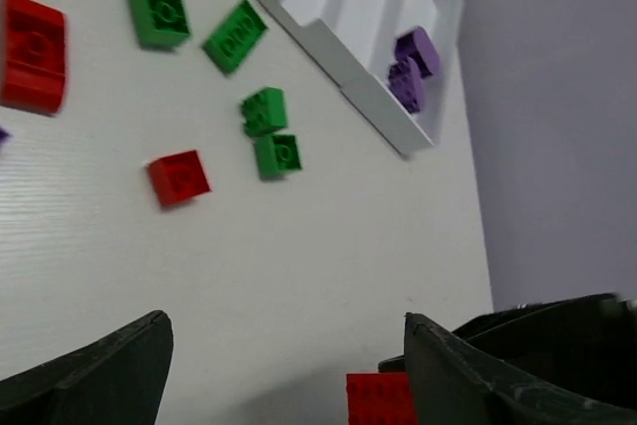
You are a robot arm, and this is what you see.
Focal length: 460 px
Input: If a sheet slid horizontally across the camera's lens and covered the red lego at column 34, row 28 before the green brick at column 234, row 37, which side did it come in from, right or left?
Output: left
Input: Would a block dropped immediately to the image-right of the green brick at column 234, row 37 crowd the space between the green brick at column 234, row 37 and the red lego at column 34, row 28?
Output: no
